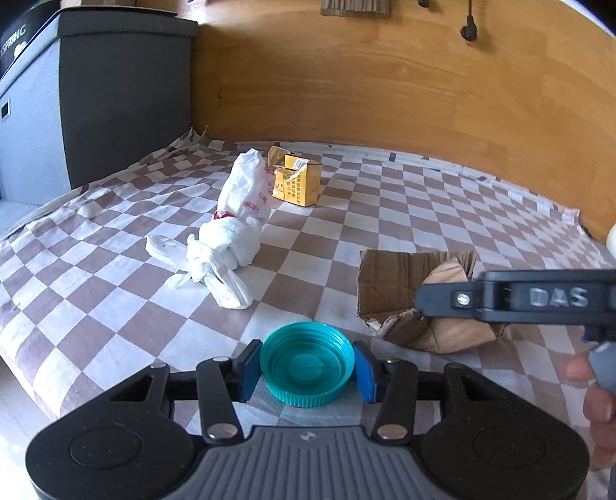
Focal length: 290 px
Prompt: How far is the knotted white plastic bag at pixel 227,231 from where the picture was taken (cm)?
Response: Approx. 21.1 cm.

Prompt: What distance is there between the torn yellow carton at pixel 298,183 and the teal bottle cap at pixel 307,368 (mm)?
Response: Approx. 249 mm.

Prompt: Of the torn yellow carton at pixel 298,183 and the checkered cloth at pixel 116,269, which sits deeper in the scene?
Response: The torn yellow carton.

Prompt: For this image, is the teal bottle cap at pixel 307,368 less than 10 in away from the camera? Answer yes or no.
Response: Yes.

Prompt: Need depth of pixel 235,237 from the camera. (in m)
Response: Approx. 0.211 m.

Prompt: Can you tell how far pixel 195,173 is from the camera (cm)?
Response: Approx. 45.3 cm.

